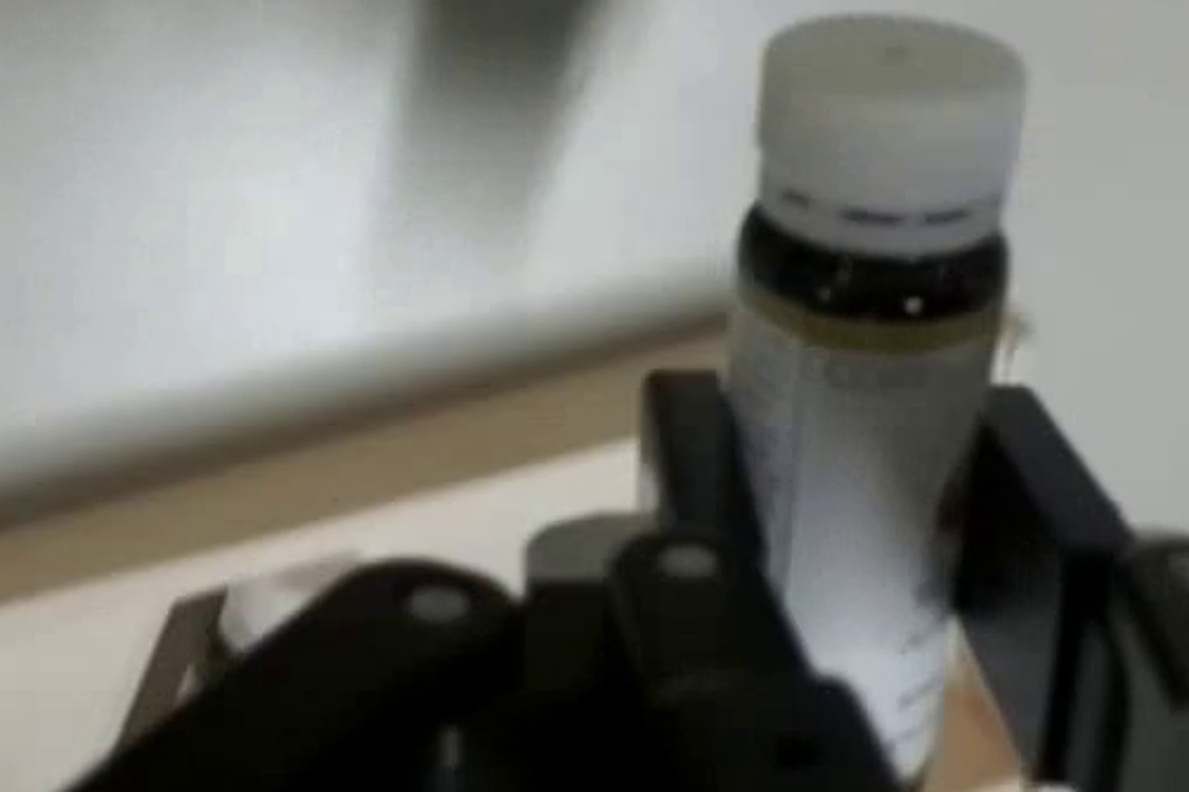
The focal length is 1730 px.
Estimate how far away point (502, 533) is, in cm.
26.4
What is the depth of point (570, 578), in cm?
13.2
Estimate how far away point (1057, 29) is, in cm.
27.1
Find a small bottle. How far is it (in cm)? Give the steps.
Pixel: (889, 95)
Opposite edges: (726, 381), (982, 404)
Size in pixels = √((982 - 726)² + (404 - 381)²) = 257 px
Physical size ≈ 2.3 cm
Depth = focal length · physical size / size in pixels = 1730 · 2.3 / 257 = 15.5 cm
